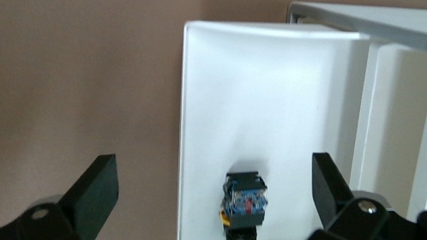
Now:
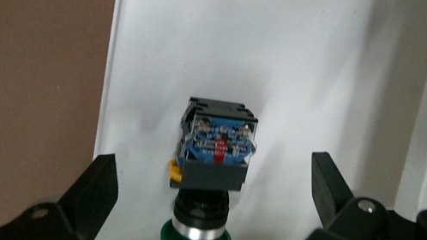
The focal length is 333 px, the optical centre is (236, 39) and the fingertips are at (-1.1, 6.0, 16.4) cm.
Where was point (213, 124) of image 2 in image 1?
[243, 194]
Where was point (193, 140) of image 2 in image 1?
[233, 203]
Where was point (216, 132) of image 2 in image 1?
[245, 198]
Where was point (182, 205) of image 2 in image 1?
[231, 236]
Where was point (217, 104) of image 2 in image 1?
[243, 177]
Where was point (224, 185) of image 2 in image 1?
[253, 223]
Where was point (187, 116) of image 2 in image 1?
[228, 188]
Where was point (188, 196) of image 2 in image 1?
[234, 232]
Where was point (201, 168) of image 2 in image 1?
[240, 217]
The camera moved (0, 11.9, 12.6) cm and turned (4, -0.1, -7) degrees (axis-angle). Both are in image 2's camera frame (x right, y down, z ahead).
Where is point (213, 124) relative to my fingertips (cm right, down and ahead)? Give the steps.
Match in image 1: (243, 194)
Lens distortion: small
With the camera's turn undone = (243, 194) rotated by (-4, 0.1, 7) degrees = (223, 223)
Parallax in y = 223 - 124 = 99 px
Pixels from centre = 223 - 39 = 184 px
Depth = (focal length * move down - pixels from centre * move ahead) / parallax = (333 * 11.9 - 184 * 12.6) / 99 = (3962.7 - 2318.4) / 99 = 1644.3 / 99 = 16.6 cm
Right of the camera = (x - centre x) * depth / focal length = (213 - 236) * 16.6 / 333 = -1.1 cm
Down from the camera = (y - centre y) * depth / focal length = (124 - 39) * 16.6 / 333 = 4.2 cm
Offset = (right, down, depth) - fingertips = (-1.1, 4.2, 16.6) - (-1.1, 6.0, 16.4) = (0.0, -1.8, 0.2) cm
Would closing now pinch that exact spot? maybe
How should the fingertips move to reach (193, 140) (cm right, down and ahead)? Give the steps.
Match in image 1: (233, 203)
Lens distortion: small
With the camera's turn undone = (233, 203) rotated by (-4, 0.1, 7) degrees = (211, 231)
Parallax in y = 231 - 140 = 91 px
Pixels from centre = 231 - 39 = 192 px
Depth = (focal length * move down - pixels from centre * move ahead) / parallax = (333 * 11.9 - 192 * 12.6) / 91 = (3962.7 - 2419.2) / 91 = 1543.5 / 91 = 17.0 cm
Right of the camera = (x - centre x) * depth / focal length = (193 - 236) * 17.0 / 333 = -2.2 cm
Down from the camera = (y - centre y) * depth / focal length = (140 - 39) * 17.0 / 333 = 5.2 cm
Offset = (right, down, depth) - fingertips = (-2.2, 5.2, 17.0) - (-1.1, 6.0, 16.4) = (-1.1, -0.8, 0.6) cm
Would closing now pinch that exact spot? maybe
